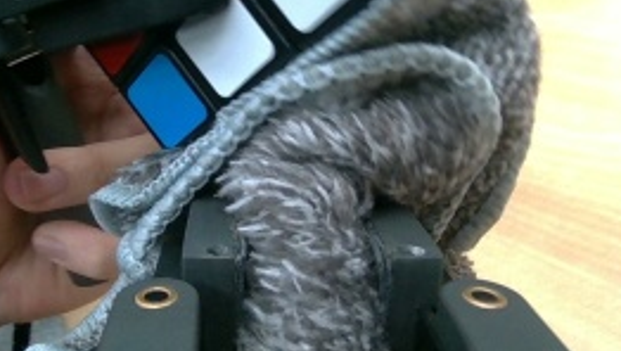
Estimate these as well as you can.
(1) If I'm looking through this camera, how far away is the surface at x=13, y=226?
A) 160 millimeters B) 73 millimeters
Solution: A) 160 millimeters
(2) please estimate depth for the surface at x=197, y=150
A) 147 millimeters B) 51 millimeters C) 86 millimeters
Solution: C) 86 millimeters
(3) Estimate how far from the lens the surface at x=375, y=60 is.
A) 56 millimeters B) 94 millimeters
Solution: B) 94 millimeters
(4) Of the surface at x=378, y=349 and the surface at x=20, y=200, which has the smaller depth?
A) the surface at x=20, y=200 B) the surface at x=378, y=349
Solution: B) the surface at x=378, y=349
